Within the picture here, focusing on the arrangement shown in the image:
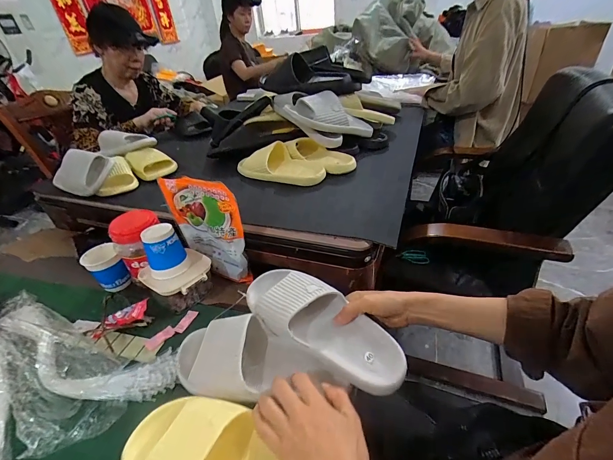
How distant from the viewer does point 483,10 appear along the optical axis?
99.5cm

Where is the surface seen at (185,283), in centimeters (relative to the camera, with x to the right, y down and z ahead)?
(-21.6, 9.6, 52.1)

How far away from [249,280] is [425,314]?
1.119 ft

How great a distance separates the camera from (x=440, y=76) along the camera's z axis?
153.5 cm

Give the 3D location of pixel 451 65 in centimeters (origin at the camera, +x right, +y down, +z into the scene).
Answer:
(70.3, -79.8, 142.4)

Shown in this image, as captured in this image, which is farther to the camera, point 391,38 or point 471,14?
point 391,38

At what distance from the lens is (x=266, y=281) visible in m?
0.479

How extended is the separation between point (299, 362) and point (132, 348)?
0.282 m

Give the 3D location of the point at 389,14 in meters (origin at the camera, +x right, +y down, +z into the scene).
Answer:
(0.416, -1.080, 1.468)

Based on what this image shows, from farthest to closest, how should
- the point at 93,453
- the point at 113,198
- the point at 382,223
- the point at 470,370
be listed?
1. the point at 470,370
2. the point at 113,198
3. the point at 382,223
4. the point at 93,453

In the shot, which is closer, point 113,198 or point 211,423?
point 211,423

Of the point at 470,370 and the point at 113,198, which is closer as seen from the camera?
the point at 113,198

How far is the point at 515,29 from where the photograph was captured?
101.3 cm

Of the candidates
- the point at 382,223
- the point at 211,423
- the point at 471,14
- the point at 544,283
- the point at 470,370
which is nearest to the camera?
the point at 211,423

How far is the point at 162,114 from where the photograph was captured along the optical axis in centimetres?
112.3

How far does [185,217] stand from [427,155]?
103.1 centimetres

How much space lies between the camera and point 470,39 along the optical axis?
3.475 feet

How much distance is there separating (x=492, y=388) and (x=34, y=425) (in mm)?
1254

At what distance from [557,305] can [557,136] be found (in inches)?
23.60

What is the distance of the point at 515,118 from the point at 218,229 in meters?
1.415

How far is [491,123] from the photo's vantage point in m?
1.247

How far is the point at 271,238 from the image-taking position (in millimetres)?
571

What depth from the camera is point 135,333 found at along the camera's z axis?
1.699 ft
